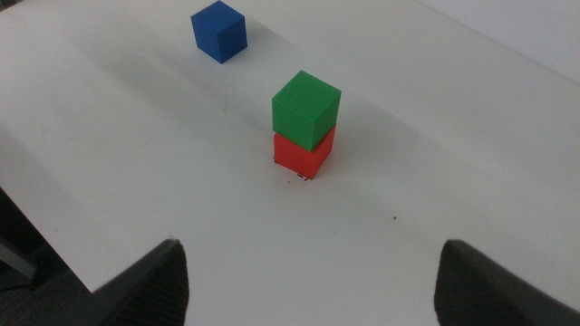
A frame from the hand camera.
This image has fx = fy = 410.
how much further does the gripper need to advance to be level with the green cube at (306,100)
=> 0.288m.
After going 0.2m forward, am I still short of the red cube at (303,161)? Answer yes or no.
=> Yes.
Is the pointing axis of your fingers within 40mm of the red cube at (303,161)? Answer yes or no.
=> No.
